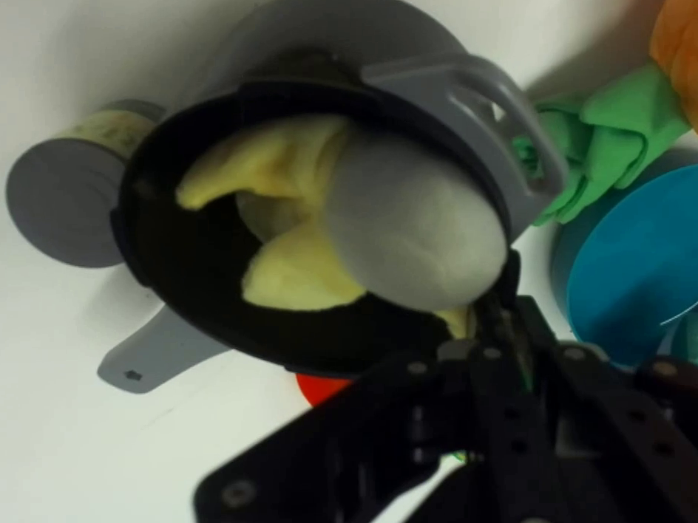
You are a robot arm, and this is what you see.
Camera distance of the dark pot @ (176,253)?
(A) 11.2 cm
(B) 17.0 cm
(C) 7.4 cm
B
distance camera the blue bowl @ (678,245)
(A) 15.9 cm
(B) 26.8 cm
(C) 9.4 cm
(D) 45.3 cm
B
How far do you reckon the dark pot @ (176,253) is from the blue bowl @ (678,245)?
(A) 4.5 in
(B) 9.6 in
B
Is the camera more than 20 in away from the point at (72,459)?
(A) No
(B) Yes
A
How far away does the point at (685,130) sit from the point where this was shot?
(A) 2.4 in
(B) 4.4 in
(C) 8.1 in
C
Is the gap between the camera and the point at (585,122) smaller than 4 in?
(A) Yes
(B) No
B
